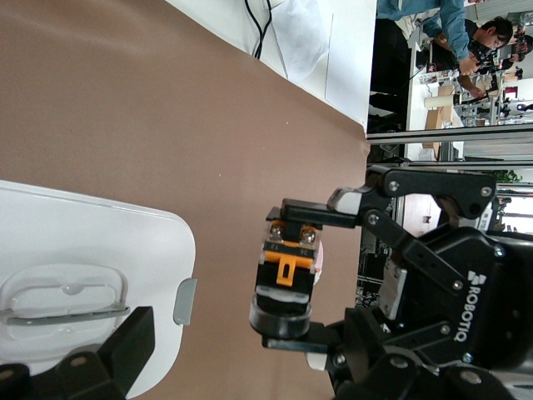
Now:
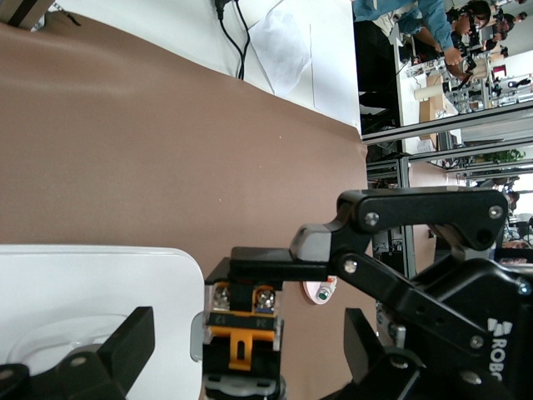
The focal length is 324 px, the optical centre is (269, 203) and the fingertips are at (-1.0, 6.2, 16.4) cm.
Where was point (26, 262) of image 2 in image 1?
[27, 202]
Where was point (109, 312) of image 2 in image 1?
[101, 264]
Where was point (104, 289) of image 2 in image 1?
[99, 241]
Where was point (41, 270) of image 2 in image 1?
[40, 212]
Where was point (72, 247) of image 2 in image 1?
[73, 194]
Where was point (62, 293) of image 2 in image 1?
[58, 238]
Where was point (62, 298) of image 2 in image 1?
[57, 243]
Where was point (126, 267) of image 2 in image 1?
[122, 222]
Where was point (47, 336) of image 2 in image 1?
[40, 276]
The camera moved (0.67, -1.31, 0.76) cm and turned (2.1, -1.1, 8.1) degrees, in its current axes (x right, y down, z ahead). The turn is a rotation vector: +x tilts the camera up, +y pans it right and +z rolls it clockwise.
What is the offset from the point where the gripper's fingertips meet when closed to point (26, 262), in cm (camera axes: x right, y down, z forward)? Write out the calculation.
In image 1: (27, 202)
Lens distortion: small
Corrected for the turn = (27, 202) rotated by (-2.1, 1.1, -8.1) degrees = (39, 247)
Disparity in y = 247 − 262 = -15 px
Pixels from centre = 247 − 203 = 44 px
Depth = (focal length × move down − pixels from centre × move ahead) / disparity = (324 × (-1.31) − 44 × 0.76) / (-15) = (-424.44 − 33.44) / (-15) = -457.88 / (-15) = 30.5 cm
Right of the camera ≈ -23.2 cm
Down from the camera ≈ 5.7 cm
From the fingertips = (right, down, depth) − fingertips = (-23.2, 5.7, 30.5) − (-1.0, 6.2, 16.4) = (-22.2, -0.5, 14.1) cm
Between the fingers? no
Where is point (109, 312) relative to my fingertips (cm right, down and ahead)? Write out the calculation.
In image 1: (101, 264)
Lens distortion: small
Corrected for the turn = (101, 264) rotated by (-2.1, 1.1, -8.1) degrees = (118, 298)
Disparity in y = 298 − 312 = -14 px
Pixels from centre = 298 − 203 = 95 px
Depth = (focal length × move down − pixels from centre × move ahead) / disparity = (324 × (-1.31) − 95 × 0.76) / (-14) = (-424.44 − 72.2) / (-14) = -496.64 / (-14) = 35.5 cm
Right of the camera ≈ -17.6 cm
Down from the camera ≈ 12.1 cm
From the fingertips = (right, down, depth) − fingertips = (-17.6, 12.1, 35.5) − (-1.0, 6.2, 16.4) = (-16.6, 5.9, 19.1) cm
Between the fingers? no
